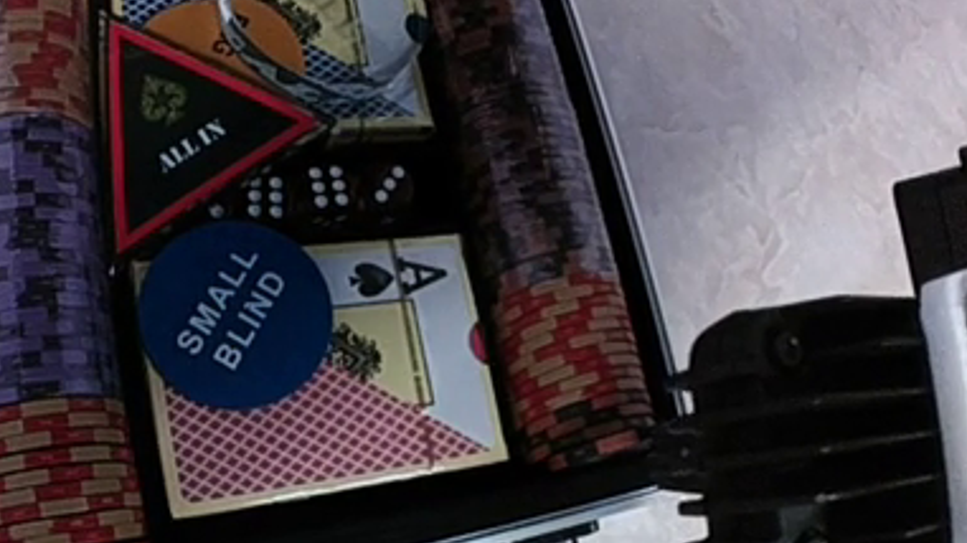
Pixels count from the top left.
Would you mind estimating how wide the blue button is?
48 millimeters, roughly.
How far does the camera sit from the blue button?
Depth: 214 millimeters.
